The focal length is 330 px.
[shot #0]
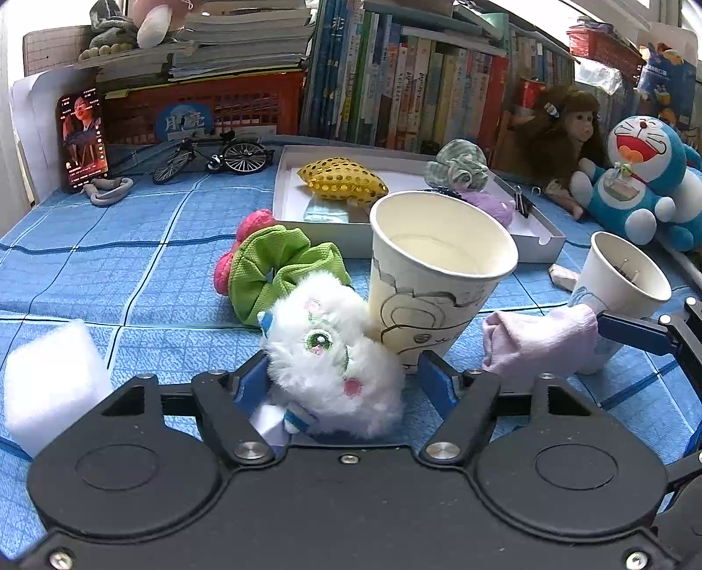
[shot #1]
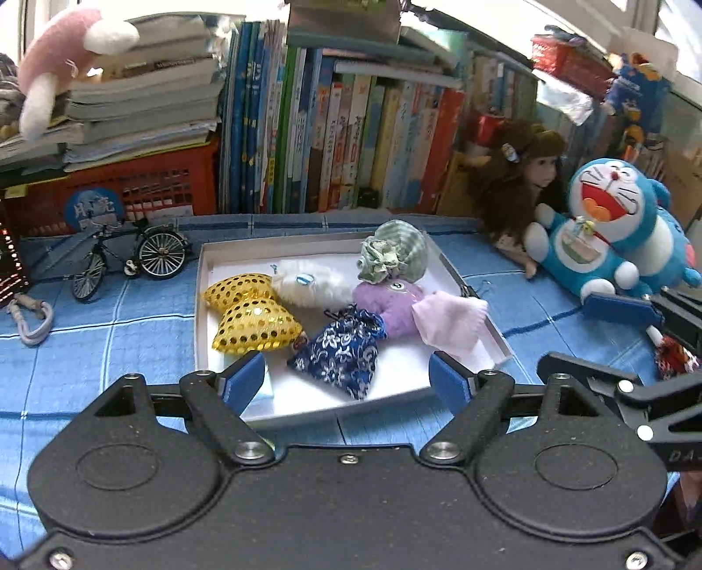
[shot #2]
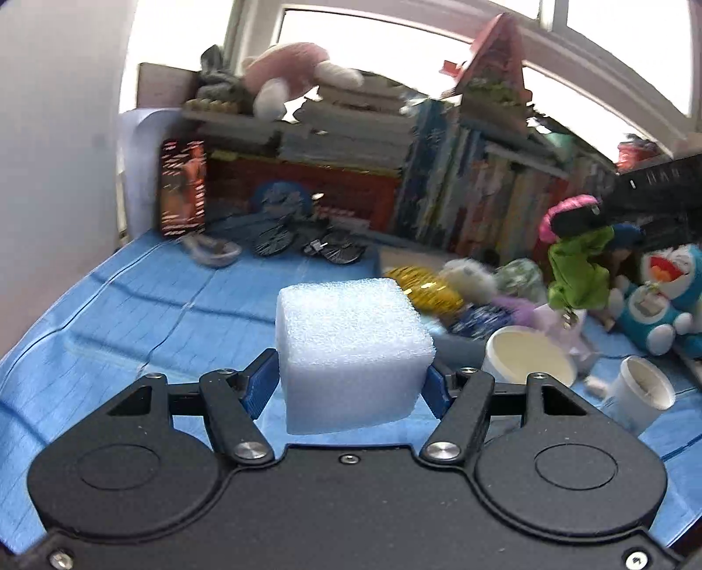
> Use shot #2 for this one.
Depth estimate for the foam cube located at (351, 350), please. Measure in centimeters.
approximately 11.2 centimetres
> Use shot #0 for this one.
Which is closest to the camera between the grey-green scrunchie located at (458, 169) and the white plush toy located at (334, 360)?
the white plush toy
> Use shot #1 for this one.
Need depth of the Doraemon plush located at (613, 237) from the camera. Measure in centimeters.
approximately 37.1 centimetres
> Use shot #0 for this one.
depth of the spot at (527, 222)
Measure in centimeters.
approximately 35.6 centimetres
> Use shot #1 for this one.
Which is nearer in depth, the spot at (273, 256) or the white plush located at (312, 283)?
the white plush located at (312, 283)
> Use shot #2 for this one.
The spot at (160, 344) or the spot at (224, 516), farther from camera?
the spot at (160, 344)
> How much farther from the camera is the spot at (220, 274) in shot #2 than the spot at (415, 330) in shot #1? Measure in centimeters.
6.7 centimetres
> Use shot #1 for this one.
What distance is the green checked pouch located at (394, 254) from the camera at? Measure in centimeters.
approximately 35.5 centimetres
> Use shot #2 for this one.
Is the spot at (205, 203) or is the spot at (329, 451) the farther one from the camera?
the spot at (205, 203)
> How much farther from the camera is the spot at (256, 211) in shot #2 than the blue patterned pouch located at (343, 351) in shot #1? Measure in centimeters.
27.3 centimetres
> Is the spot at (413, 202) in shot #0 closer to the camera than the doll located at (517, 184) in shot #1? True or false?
true
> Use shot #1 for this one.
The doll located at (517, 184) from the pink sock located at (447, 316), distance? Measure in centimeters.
approximately 30.0 centimetres
